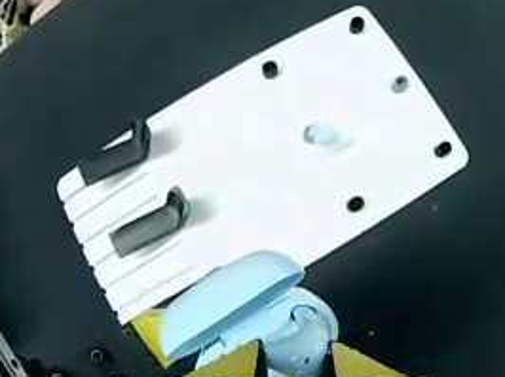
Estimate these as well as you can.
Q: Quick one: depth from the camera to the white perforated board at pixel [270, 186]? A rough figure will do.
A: About 29 centimeters.
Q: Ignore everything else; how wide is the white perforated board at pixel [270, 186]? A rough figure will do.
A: About 16 centimeters.
